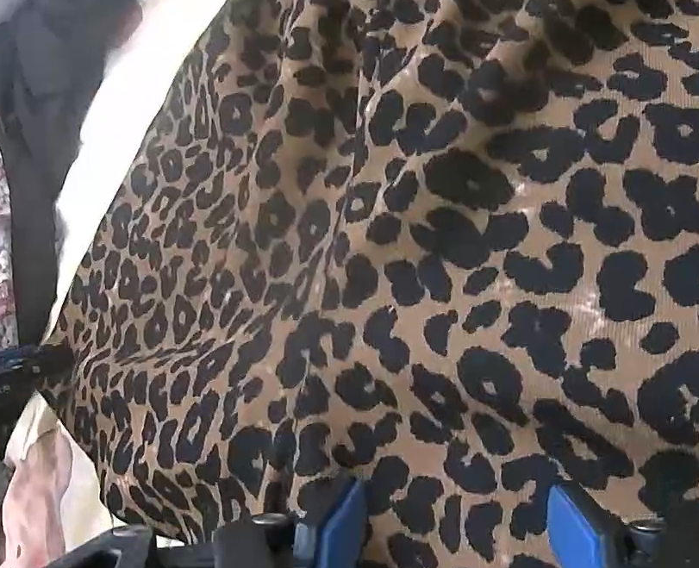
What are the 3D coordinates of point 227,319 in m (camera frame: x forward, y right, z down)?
(0.329, -0.064, 0.017)

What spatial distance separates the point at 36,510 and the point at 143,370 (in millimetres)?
191

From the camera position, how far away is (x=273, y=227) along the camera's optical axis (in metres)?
0.317

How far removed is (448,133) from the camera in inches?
9.01

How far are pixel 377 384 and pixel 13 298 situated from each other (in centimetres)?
38.4

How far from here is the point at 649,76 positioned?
20.2cm

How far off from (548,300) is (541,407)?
35 mm

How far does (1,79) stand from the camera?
632mm

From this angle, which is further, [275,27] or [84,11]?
[84,11]

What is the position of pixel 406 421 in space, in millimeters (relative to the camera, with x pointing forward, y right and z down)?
(224, 20, 49)

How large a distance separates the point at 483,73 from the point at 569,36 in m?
0.036

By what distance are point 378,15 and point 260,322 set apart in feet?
0.517

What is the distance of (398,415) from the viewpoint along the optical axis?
0.226m

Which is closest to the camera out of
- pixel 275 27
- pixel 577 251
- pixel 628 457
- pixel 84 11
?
pixel 628 457

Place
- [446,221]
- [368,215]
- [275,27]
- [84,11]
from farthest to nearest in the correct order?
[84,11] → [275,27] → [368,215] → [446,221]

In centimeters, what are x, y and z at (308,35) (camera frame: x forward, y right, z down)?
(32.1, -2.5, -13.1)

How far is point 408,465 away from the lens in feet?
0.726

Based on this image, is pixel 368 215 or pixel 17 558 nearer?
pixel 368 215

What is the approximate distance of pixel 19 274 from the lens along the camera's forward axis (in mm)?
495

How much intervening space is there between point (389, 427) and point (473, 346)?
0.046 m

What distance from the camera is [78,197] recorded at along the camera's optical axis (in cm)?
53.9

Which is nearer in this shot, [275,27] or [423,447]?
[423,447]

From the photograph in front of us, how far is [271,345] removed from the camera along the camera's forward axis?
276 millimetres
